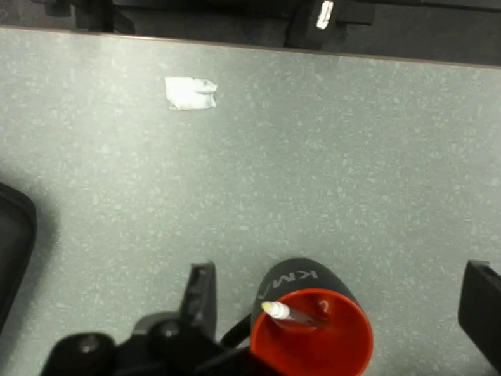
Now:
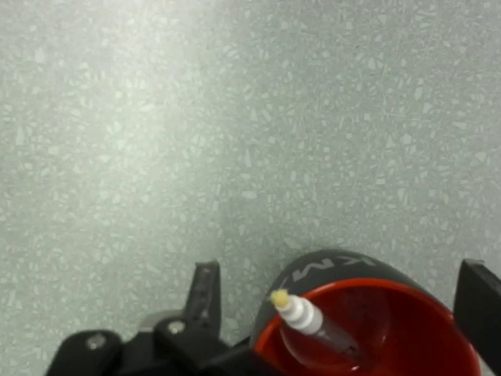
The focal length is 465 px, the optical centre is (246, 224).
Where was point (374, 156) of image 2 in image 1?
[320, 200]
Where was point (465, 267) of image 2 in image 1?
on the gripper
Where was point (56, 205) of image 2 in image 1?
[121, 240]
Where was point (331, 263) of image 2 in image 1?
[294, 276]
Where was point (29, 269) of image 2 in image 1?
[106, 280]
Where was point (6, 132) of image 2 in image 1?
[86, 197]
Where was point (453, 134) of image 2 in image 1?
[368, 184]
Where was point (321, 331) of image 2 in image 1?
[286, 317]
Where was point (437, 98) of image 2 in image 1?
[357, 164]
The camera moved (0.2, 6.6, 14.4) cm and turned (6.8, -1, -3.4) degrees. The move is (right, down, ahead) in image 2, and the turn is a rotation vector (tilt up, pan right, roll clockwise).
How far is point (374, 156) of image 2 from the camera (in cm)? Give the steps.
Same point in image 1: (320, 200)
Lens distortion: small
Corrected for the turn = (320, 200) rotated by (-6.8, 1, 3.4) degrees = (328, 260)
Disparity in y = 260 - 156 = 104 px
Pixels from centre = 260 - 224 = 36 px
Depth = (focal length × move down - pixels from centre × move ahead) / disparity = (465 × 6.6 - 36 × 14.4) / 104 = (3069 - 518.4) / 104 = 2550.6 / 104 = 24.5 cm
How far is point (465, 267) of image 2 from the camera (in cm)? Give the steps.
Same point in image 1: it moves with the camera, so can't triangulate
Estimated depth ≈ 15.8 cm
